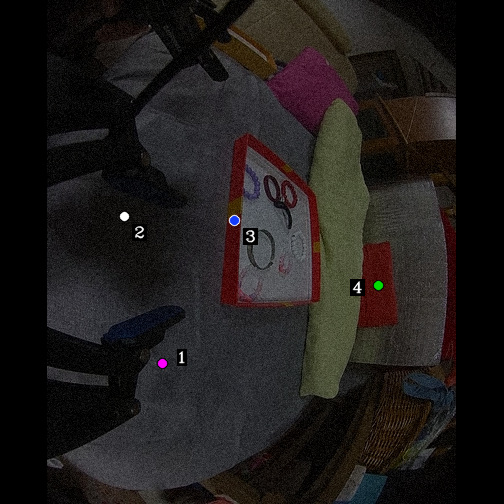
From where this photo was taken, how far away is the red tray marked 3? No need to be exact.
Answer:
25 centimeters
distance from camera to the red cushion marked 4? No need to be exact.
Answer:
72 centimeters
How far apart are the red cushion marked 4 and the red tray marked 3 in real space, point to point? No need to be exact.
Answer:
84 centimeters
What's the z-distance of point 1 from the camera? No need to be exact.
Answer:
18 centimeters
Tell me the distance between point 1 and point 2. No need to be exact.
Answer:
16 centimeters
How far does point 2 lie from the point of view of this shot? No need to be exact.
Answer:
17 centimeters
